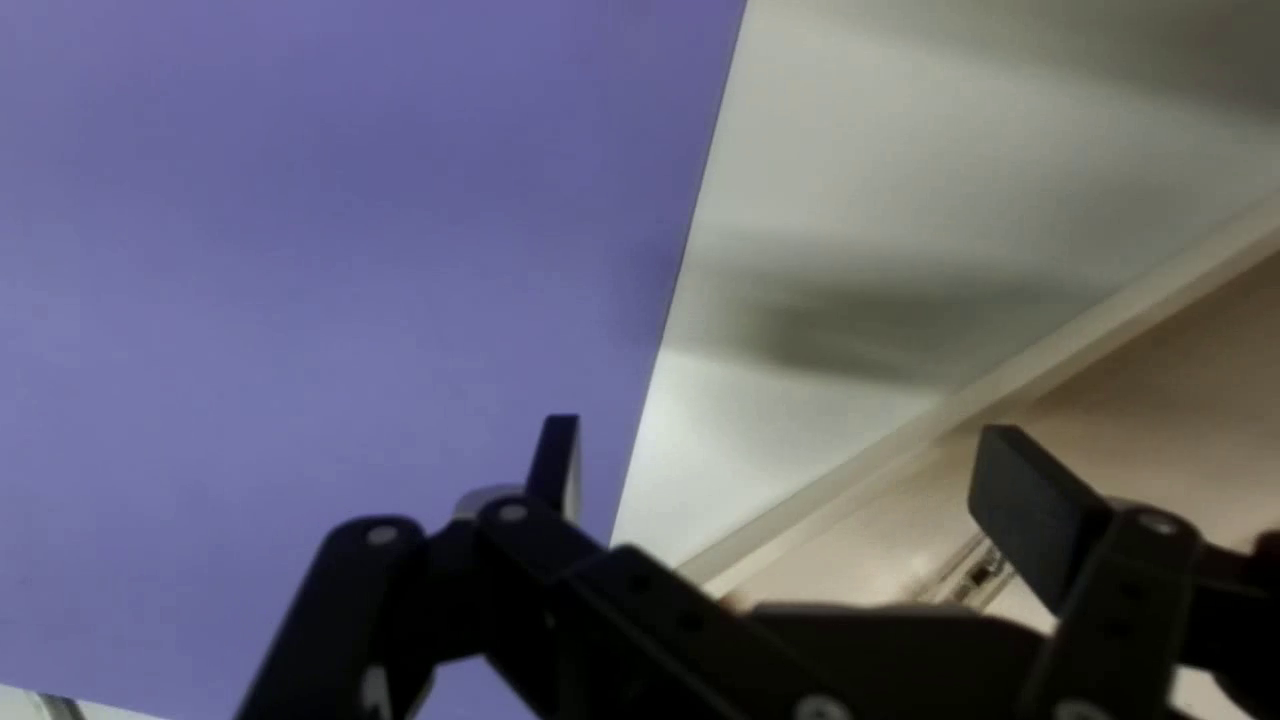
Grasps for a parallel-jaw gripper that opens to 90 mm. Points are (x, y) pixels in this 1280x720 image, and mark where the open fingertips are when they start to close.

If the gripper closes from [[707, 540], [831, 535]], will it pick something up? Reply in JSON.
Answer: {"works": false, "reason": "slips"}

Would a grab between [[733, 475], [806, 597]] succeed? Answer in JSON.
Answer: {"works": true}

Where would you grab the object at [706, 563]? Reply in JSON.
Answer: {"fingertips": [[733, 475], [807, 596]]}

